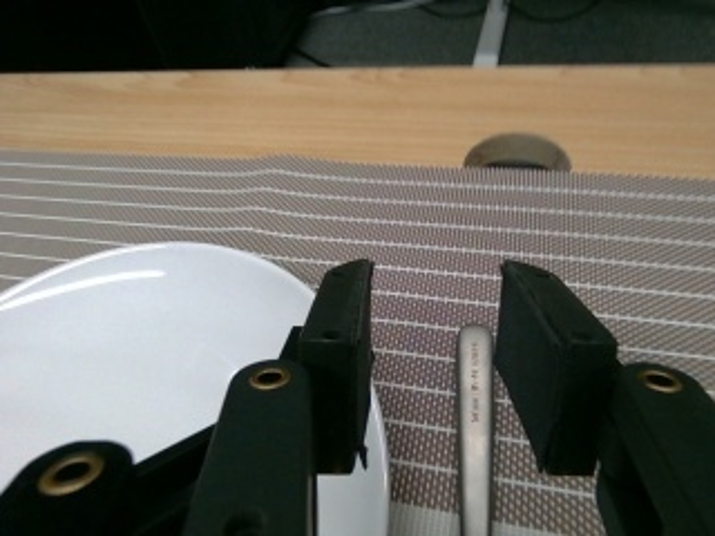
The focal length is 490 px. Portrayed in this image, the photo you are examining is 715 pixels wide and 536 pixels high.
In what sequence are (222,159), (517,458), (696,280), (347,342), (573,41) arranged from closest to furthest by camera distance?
1. (347,342)
2. (517,458)
3. (696,280)
4. (222,159)
5. (573,41)

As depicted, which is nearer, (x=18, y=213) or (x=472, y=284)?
(x=472, y=284)

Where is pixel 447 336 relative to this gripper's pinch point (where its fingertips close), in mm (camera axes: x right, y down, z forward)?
(16, 19, 68)

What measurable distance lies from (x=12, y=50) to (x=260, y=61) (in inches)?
22.68

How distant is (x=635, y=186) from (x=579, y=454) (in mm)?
173

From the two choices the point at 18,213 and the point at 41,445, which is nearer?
the point at 41,445

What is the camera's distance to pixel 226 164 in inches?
10.54

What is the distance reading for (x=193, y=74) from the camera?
1.098 feet

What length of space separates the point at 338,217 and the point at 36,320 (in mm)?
132

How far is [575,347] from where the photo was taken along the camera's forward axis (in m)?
0.07

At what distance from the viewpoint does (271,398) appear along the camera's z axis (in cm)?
6.6

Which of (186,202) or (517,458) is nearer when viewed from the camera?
(517,458)

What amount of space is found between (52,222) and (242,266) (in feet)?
0.44

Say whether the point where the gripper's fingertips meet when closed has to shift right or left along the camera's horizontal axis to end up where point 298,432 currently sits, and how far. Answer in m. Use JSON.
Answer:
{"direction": "left", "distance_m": 0.025}

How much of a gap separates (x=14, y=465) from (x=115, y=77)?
271mm

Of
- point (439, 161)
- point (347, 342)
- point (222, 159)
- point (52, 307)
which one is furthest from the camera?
point (222, 159)

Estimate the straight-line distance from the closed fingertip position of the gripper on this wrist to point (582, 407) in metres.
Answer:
0.05

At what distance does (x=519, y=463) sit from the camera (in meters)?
0.15

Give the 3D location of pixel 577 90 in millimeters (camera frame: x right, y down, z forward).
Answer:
(119, -96, 253)

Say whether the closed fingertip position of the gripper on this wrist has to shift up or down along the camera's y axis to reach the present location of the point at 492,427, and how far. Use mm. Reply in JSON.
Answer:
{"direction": "down", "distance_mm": 46}

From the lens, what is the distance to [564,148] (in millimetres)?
229

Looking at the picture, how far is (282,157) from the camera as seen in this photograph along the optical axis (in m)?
0.26

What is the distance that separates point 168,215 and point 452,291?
0.15 metres

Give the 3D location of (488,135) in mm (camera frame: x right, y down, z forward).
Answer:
(68, -68, 245)

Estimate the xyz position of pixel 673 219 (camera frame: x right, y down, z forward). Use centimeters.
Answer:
(13.1, -2.0, 19.1)

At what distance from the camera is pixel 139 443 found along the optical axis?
0.17 m

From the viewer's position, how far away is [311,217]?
0.756 ft
